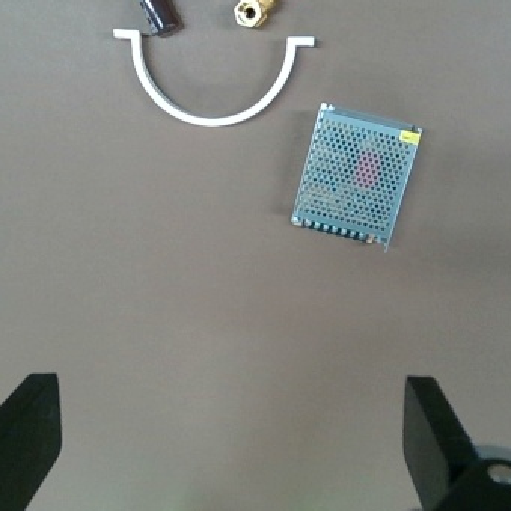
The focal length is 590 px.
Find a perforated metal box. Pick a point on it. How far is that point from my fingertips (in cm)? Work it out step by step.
Where the fingertips would meet: at (231, 408), depth ≈ 16.4 cm
Perforated metal box: at (359, 162), depth ≈ 57.9 cm
Forward = object depth − fingertip depth = 57.9 − 16.4 = 41.5 cm
Right of the fingertips ≈ 10.0 cm
Down from the fingertips ≈ -8.7 cm
Total distance = √(forward² + right² + down²) = √(41.5² + 10.0² + (-8.7)²) = 43.6 cm
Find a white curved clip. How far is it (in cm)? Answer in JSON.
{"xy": [299, 41], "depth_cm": 57.2}
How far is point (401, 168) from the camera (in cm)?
57.4
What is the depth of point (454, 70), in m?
0.590
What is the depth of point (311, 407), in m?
0.670
